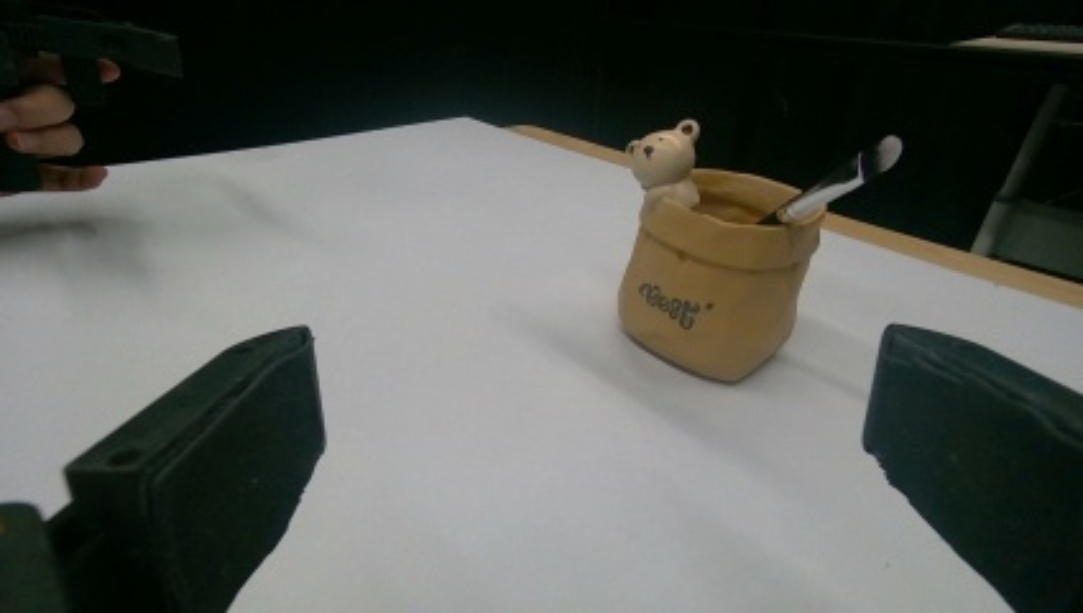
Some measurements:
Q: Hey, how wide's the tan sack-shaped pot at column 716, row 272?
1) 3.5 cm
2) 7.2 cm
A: 2) 7.2 cm
